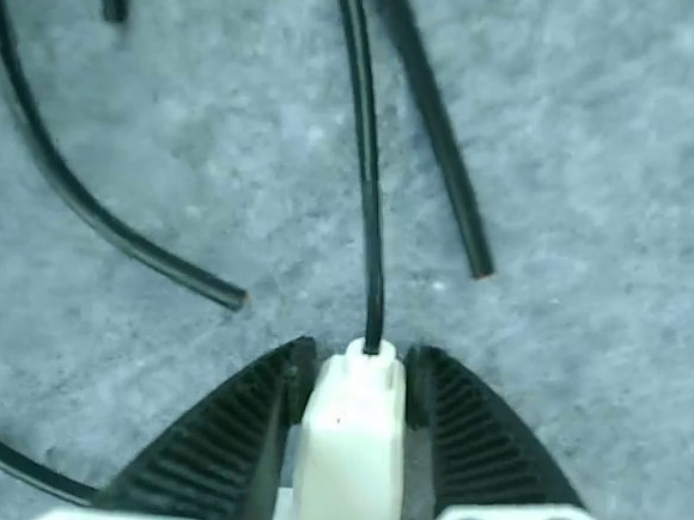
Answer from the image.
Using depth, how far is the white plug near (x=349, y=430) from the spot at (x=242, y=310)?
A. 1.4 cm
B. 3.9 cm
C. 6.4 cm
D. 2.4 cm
B. 3.9 cm
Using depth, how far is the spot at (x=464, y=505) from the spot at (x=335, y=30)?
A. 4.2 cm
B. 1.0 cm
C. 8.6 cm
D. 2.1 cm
C. 8.6 cm
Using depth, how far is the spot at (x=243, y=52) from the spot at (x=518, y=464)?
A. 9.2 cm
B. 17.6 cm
A. 9.2 cm
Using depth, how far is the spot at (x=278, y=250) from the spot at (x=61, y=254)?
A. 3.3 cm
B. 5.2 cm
B. 5.2 cm
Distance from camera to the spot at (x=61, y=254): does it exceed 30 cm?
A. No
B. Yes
A. No
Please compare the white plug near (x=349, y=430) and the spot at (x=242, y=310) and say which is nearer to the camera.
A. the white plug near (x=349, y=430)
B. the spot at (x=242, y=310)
A. the white plug near (x=349, y=430)
